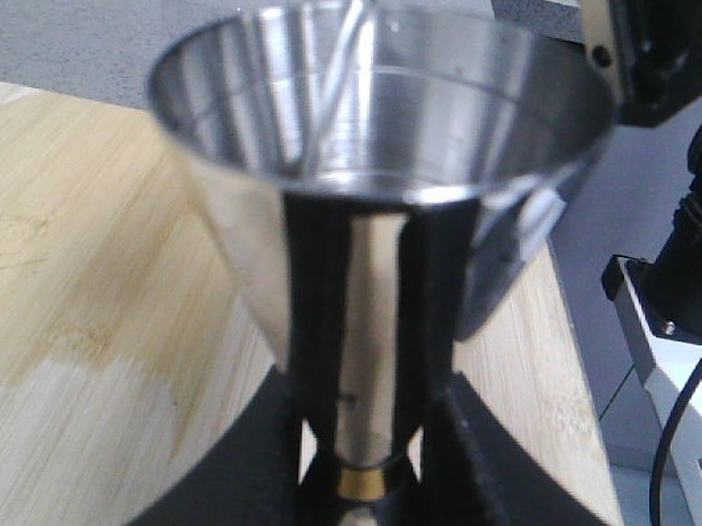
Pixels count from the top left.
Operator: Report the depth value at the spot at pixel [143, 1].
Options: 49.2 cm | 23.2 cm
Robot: 49.2 cm
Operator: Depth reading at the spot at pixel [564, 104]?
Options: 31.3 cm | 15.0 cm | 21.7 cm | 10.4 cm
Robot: 10.4 cm
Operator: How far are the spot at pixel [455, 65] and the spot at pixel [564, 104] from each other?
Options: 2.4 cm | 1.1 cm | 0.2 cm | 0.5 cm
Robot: 2.4 cm
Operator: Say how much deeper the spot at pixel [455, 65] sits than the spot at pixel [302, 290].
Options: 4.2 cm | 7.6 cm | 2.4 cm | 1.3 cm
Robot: 4.2 cm
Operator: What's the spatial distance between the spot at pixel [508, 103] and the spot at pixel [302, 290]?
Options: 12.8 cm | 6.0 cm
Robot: 6.0 cm
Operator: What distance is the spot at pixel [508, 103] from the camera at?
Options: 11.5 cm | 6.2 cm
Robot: 11.5 cm
